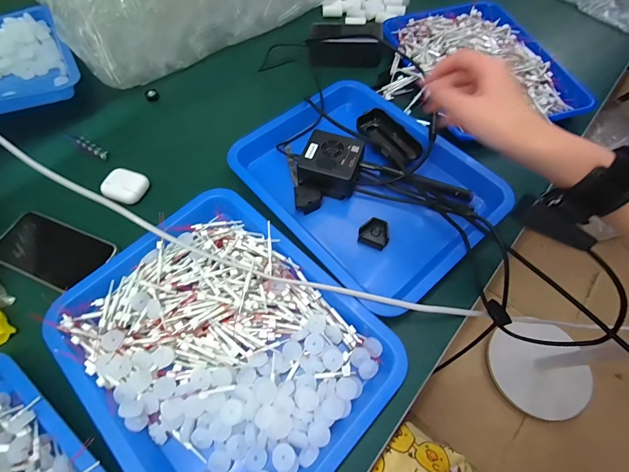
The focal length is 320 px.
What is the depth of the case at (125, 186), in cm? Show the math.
Endpoints: (104, 179), (145, 193)
Actual size ≈ 6.3 cm
Size in the image = √((145 − 104)² + (193 − 179)²) = 43 px
Depth = focal length × actual size ÷ size in the image = 320 × 6.3 ÷ 43 = 46.9 cm
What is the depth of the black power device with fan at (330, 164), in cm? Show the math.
Endpoints: (339, 135), (323, 195)
Actual size ≈ 8.6 cm
Size in the image = √((339 − 323)² + (195 − 135)²) = 62 px
Depth = focal length × actual size ÷ size in the image = 320 × 8.6 ÷ 62 = 44.4 cm
